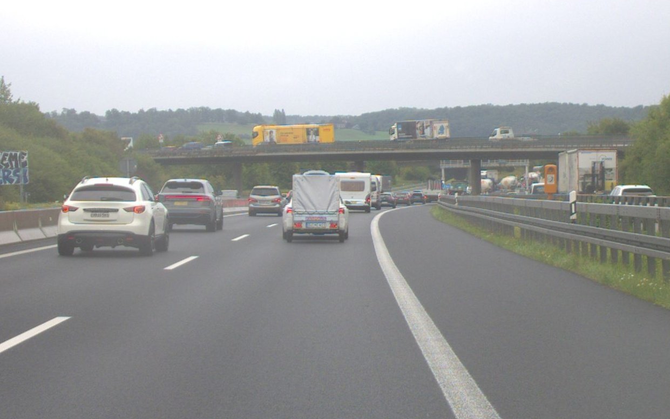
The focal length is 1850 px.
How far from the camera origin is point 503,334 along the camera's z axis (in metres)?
18.7

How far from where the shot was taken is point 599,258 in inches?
1345

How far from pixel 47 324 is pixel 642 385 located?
760 cm

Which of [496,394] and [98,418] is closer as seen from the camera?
[98,418]

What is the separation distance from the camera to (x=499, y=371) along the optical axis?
49.5ft

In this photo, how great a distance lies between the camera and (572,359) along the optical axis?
15.9 meters

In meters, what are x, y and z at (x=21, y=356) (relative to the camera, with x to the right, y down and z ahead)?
(-2.71, 1.26, 16.03)

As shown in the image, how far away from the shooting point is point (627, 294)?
83.6 feet

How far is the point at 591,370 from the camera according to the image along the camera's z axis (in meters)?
15.0

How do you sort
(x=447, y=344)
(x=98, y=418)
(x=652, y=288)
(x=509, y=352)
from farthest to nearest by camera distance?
(x=652, y=288), (x=447, y=344), (x=509, y=352), (x=98, y=418)

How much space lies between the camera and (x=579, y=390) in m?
13.7

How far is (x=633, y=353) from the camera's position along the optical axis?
16.6 m

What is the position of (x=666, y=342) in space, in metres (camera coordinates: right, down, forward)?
(3.20, 1.28, 17.83)

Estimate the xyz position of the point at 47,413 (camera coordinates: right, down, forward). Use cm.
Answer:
(-192, 135, 1237)

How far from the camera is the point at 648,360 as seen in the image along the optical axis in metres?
16.0

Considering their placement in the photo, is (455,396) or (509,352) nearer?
(455,396)

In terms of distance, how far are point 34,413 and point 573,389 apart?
4.07 m

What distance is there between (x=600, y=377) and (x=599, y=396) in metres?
1.23

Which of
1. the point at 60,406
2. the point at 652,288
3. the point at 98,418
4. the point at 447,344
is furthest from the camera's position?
the point at 652,288

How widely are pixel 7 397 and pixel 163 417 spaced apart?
1422mm

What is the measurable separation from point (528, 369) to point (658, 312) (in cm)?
723

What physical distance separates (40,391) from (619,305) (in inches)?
437

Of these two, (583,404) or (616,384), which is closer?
(583,404)
